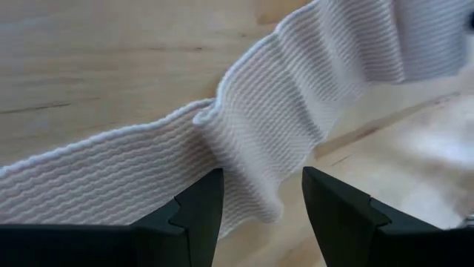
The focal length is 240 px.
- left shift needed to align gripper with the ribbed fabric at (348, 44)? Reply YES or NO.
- NO.
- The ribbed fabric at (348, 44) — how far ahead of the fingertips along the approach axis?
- Looks like 6.2 centimetres.
